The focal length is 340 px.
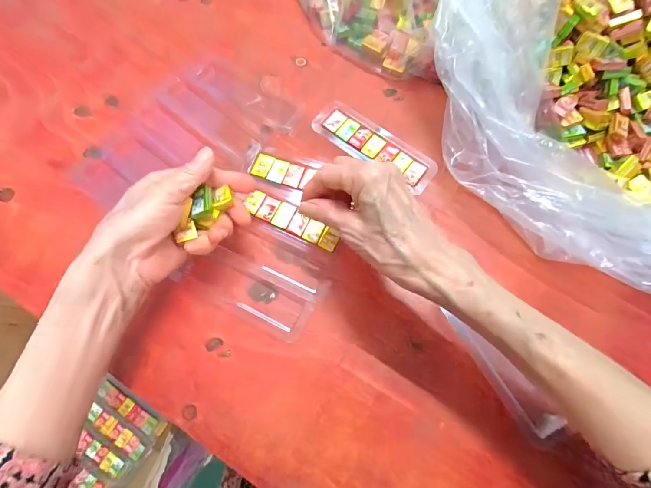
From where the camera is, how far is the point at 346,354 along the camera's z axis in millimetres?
295

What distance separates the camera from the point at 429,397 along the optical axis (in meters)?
0.28

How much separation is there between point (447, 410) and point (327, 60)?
0.39 m

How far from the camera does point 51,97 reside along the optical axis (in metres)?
0.38

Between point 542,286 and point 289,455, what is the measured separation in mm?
273

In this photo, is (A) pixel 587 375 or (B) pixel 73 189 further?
(B) pixel 73 189

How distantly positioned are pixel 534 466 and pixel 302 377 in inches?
7.71

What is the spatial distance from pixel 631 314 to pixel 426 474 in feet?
0.79

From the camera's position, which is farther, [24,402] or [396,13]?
[396,13]

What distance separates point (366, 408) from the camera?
0.28 metres

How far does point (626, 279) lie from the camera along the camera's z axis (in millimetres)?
280

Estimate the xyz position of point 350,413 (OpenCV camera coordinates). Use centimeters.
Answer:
(2.1, 14.0, 27.7)

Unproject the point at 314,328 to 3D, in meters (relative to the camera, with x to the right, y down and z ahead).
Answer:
(-0.010, 0.076, 0.299)

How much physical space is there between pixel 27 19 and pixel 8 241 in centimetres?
30.0

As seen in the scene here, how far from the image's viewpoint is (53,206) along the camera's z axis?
13.32 inches

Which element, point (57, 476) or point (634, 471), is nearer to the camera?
point (634, 471)

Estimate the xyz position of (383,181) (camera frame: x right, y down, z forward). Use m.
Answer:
(0.038, -0.041, 0.220)

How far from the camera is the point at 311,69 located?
0.39 meters

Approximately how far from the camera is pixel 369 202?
21.8 centimetres

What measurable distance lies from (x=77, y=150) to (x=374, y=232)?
0.34 meters

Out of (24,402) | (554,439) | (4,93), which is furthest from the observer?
(4,93)

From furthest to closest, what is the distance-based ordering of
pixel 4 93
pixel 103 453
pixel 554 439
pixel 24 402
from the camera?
pixel 103 453 > pixel 4 93 > pixel 554 439 > pixel 24 402

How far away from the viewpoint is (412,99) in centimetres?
38.7
